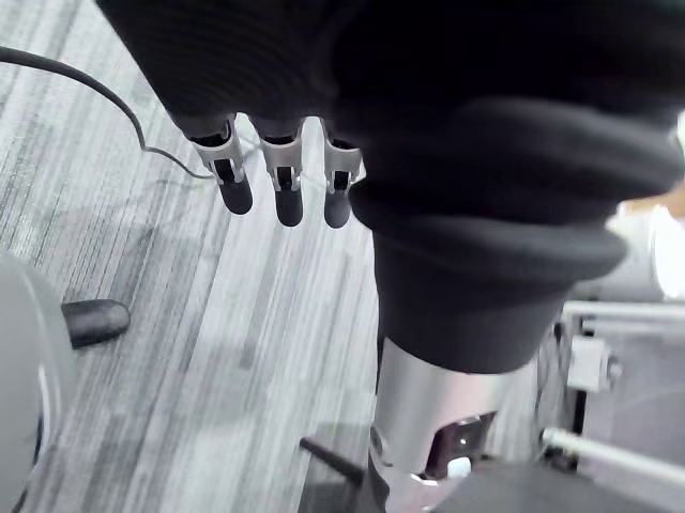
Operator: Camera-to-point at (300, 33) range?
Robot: 5.3 cm
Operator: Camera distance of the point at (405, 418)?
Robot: 7.8 cm
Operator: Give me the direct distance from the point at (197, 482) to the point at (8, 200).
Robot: 58.4 cm
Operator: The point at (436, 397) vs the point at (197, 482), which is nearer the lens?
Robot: the point at (436, 397)
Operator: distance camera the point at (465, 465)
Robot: 8.4 cm
